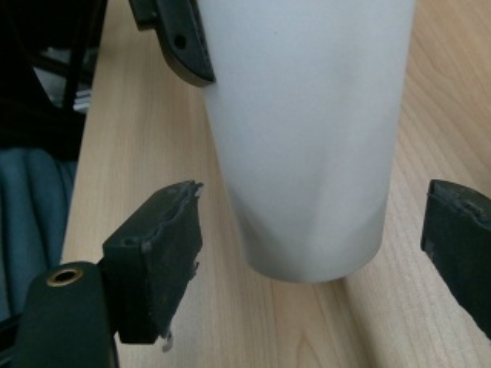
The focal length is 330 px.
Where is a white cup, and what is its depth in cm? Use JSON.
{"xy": [309, 55], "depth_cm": 8.4}
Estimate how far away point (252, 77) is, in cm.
8.9
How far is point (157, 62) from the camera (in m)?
0.27
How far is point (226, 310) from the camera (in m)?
0.16
